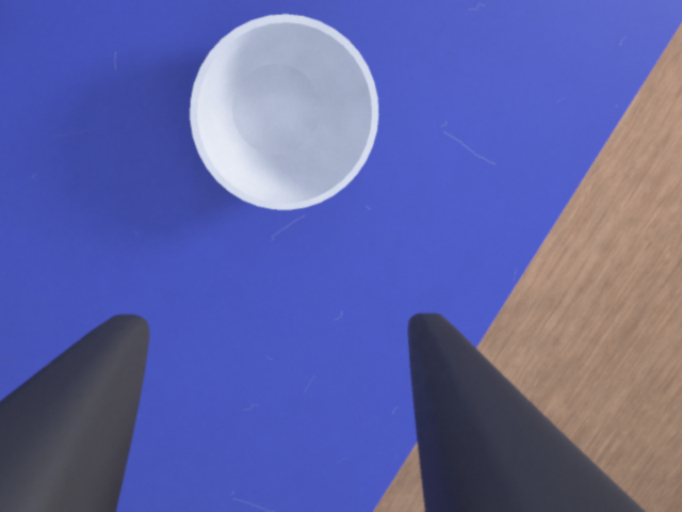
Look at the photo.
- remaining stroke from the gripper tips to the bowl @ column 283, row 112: 17.9 cm
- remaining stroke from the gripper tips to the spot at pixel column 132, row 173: 15.7 cm
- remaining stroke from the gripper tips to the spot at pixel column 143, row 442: 10.3 cm
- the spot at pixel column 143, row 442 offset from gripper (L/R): Left by 9.0 cm
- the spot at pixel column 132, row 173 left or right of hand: Left
